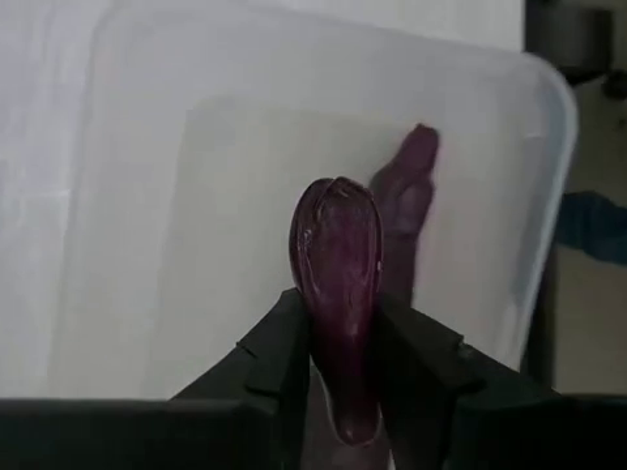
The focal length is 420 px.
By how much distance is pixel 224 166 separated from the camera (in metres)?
0.180

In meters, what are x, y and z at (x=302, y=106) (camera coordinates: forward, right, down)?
(0.182, -0.005, -0.055)

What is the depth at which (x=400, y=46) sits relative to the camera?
0.602 feet

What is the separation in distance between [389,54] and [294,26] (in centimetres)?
4.2

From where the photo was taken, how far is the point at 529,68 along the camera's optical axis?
0.187 meters

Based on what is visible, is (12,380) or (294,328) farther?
(12,380)

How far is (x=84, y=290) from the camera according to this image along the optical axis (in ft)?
0.586

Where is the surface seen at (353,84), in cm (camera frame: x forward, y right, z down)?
(18.3, 1.7, -6.5)

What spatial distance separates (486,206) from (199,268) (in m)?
0.129

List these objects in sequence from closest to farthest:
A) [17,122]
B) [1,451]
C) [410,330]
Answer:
[1,451] → [410,330] → [17,122]

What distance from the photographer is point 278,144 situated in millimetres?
181

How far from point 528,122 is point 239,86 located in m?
0.127

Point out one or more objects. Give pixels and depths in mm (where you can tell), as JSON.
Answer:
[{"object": "clear basket", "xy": [551, 124]}, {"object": "dark purple eggplant", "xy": [332, 261], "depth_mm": 91}]

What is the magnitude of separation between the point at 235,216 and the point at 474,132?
4.33 inches

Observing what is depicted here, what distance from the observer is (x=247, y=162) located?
7.11 inches

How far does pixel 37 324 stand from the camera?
17.8 centimetres

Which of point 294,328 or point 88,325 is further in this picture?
point 88,325

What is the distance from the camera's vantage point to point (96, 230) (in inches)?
6.99
